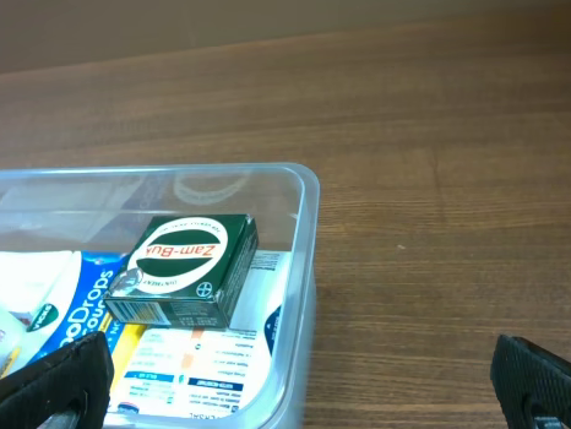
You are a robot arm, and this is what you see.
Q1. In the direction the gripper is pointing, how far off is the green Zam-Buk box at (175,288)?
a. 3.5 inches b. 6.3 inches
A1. a

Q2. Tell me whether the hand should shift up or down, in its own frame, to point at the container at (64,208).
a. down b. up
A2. a

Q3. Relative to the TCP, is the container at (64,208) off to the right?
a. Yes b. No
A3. b

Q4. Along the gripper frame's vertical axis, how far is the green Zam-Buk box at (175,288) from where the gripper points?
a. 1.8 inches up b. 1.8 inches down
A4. b

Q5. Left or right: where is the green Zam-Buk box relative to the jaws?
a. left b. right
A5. a

